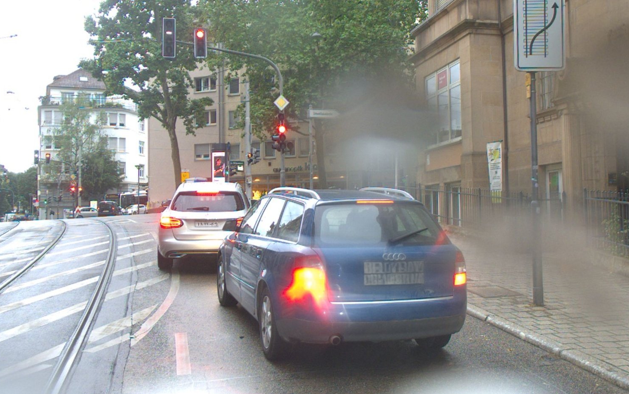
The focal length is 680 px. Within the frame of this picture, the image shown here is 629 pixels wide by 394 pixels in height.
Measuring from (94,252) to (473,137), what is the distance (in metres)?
9.80

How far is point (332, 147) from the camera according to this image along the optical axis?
63235 mm

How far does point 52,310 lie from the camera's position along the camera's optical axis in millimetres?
8363

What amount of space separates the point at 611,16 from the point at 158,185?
55.7 meters

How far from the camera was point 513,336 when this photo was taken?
6990 millimetres

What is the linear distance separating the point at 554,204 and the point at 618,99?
4.06 metres

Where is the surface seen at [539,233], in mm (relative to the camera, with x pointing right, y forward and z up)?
(5456, 16521, -841)

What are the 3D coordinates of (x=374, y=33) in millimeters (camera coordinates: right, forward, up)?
(3736, 42150, 9656)

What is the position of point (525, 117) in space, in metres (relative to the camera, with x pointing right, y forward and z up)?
(5.34, 17.20, 1.91)

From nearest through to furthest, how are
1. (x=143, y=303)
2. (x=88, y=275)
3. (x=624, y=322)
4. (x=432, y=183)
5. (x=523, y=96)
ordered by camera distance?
(x=624, y=322), (x=143, y=303), (x=88, y=275), (x=523, y=96), (x=432, y=183)

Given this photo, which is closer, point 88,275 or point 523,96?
point 88,275

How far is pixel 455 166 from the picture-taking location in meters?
18.9

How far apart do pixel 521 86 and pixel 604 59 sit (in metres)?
3.33

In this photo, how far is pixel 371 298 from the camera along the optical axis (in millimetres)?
5377

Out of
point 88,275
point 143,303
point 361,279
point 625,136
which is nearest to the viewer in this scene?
point 361,279

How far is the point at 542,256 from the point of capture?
42.3 feet

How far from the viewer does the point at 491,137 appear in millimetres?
18001

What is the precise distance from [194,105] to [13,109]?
2046 centimetres

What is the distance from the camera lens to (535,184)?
16.8 meters

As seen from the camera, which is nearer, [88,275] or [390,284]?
[390,284]

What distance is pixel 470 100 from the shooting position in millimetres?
18062

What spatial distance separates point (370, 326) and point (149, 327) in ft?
10.2

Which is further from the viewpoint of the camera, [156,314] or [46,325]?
[156,314]
